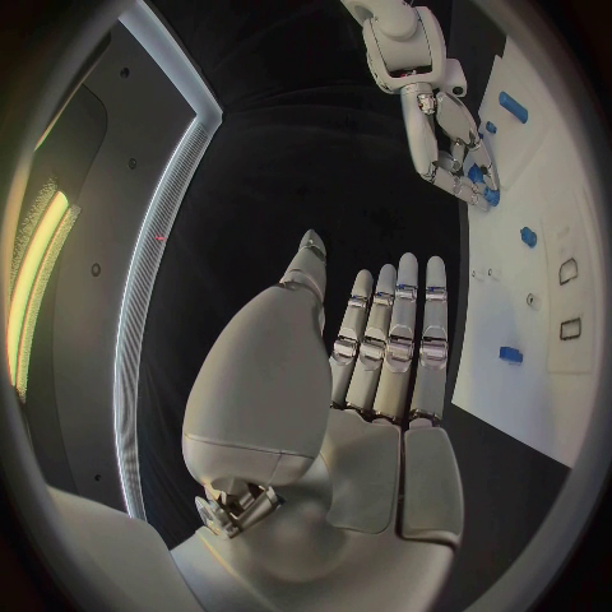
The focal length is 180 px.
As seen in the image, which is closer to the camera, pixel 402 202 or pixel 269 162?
pixel 402 202

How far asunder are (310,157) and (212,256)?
1.892ft

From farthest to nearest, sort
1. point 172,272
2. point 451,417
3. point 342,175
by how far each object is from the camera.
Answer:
point 172,272 → point 342,175 → point 451,417

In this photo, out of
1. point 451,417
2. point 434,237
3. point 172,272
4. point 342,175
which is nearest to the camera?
point 451,417

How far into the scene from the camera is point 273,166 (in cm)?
72.0

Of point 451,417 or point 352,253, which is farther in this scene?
point 352,253

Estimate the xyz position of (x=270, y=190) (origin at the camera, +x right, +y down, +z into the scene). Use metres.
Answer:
(-0.169, -0.408, 0.697)

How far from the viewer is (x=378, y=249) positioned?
1.790 feet

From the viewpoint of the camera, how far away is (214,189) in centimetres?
81.8

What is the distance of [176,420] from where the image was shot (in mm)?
663

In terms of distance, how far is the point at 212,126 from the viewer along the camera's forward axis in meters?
0.939

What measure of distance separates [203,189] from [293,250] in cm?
74.5

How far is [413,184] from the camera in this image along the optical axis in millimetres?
546

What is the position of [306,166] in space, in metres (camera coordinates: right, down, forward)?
(-0.012, -0.487, 0.670)

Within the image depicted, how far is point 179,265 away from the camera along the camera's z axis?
0.805m

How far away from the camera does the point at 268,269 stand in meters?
0.640

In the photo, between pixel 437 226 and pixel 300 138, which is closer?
pixel 437 226

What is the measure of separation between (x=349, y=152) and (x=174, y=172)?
3.686ft

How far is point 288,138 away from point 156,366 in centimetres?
123.3

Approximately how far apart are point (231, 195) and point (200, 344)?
59.5 centimetres

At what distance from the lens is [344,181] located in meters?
0.614

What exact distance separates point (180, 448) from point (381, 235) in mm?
1191

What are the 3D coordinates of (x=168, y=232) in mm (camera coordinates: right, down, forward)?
(-942, -397, 911)
